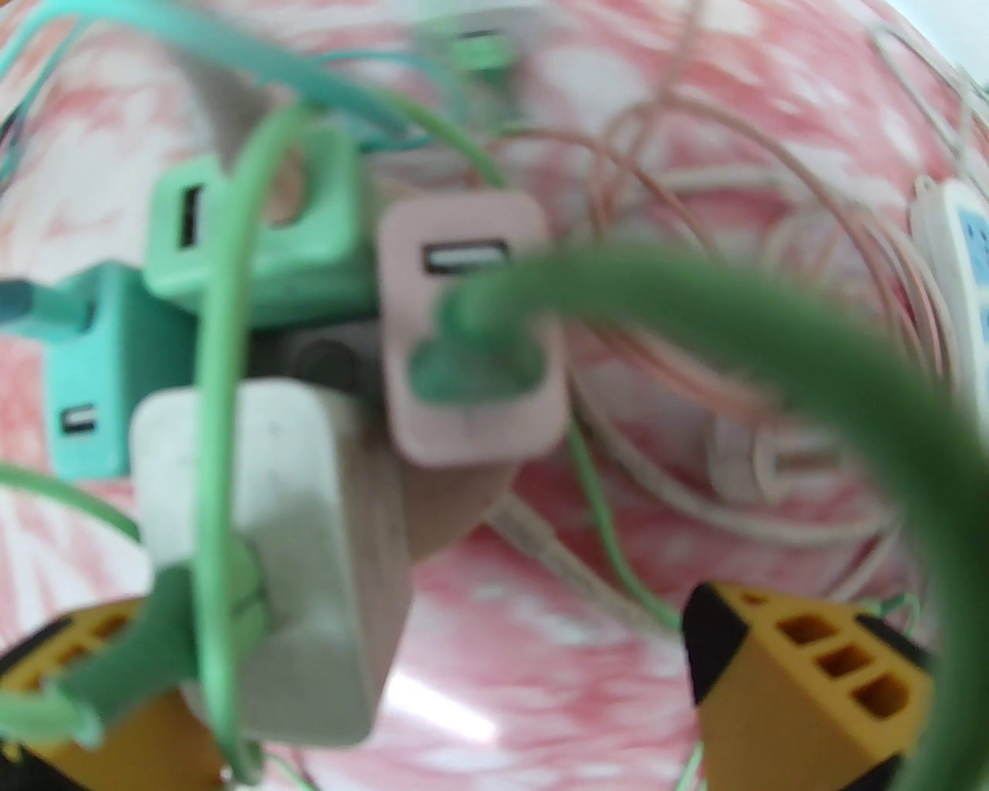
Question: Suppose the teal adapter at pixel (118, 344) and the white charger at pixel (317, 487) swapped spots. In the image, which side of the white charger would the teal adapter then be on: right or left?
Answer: right

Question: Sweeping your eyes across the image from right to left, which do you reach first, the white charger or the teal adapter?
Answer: the white charger

